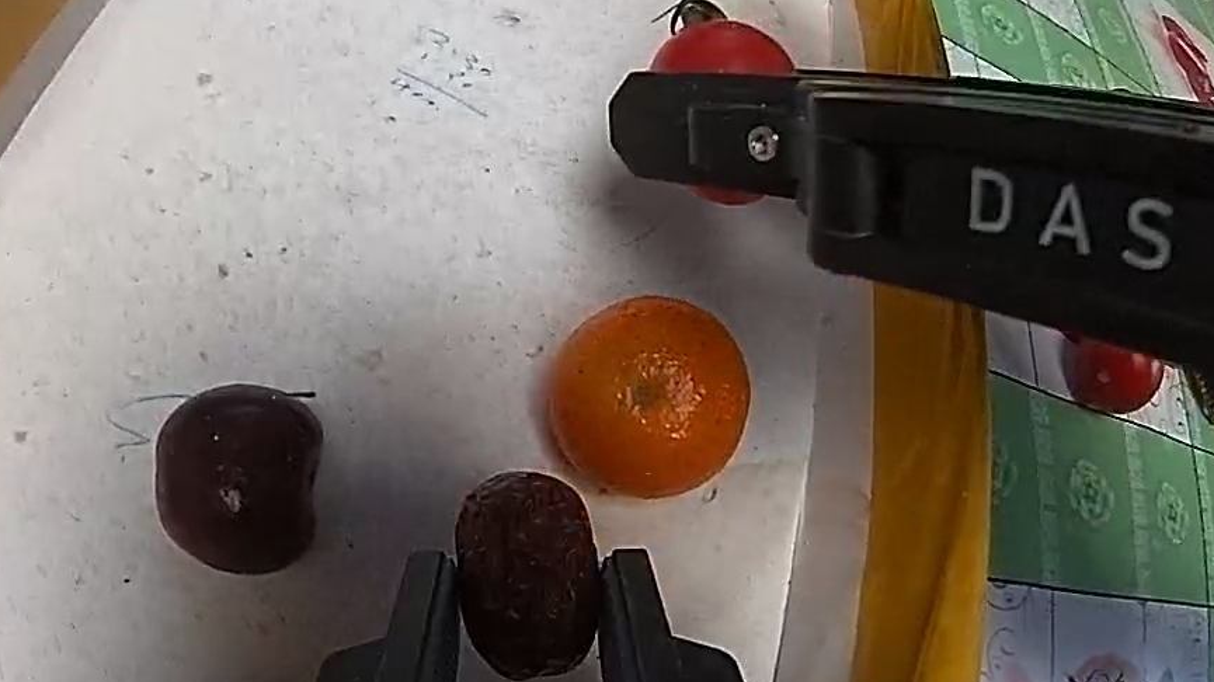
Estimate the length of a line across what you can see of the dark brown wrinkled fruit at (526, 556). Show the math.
True size ≈ 3.0 cm
Edges: (518, 470), (538, 678)
Apparent size = √((538 - 518)² + (678 - 470)²) = 209 px
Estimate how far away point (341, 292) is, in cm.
16.1
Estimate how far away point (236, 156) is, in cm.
16.4
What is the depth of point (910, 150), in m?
0.072
